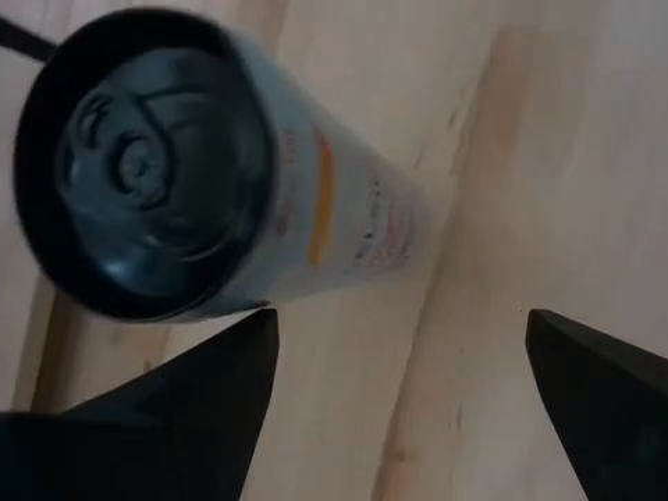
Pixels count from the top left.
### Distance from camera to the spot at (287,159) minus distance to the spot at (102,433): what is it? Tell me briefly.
Around 1.2 inches, I think.

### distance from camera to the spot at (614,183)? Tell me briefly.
Depth: 7.6 inches.

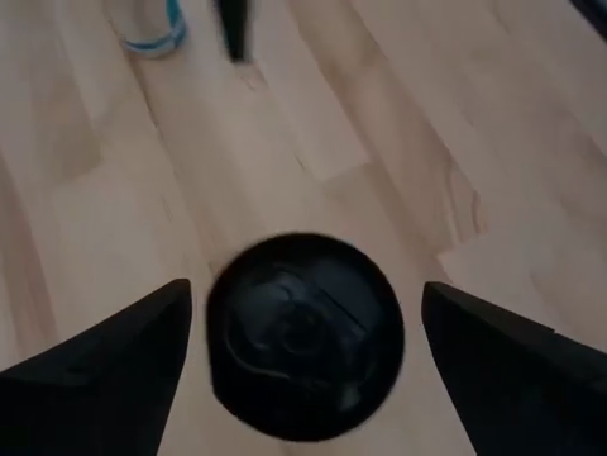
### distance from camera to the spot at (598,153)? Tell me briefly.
Depth: 11.6 inches.

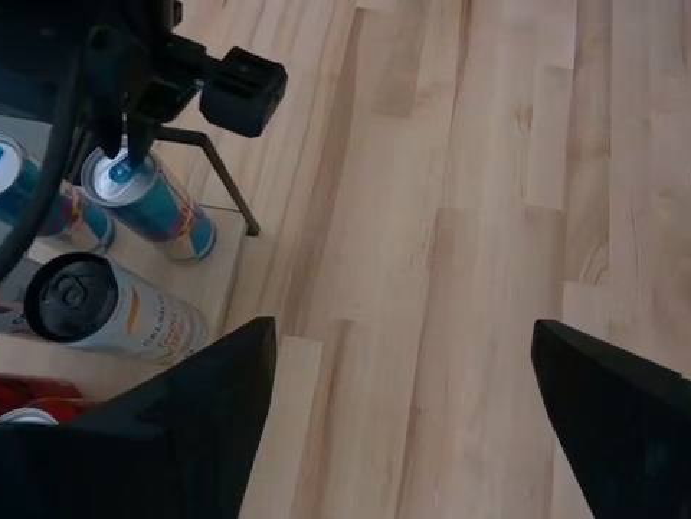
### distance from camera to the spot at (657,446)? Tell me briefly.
Depth: 2.6 inches.

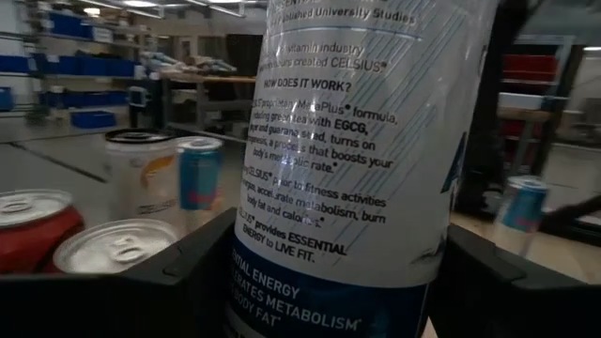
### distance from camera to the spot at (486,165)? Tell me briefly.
Depth: 24.1 inches.

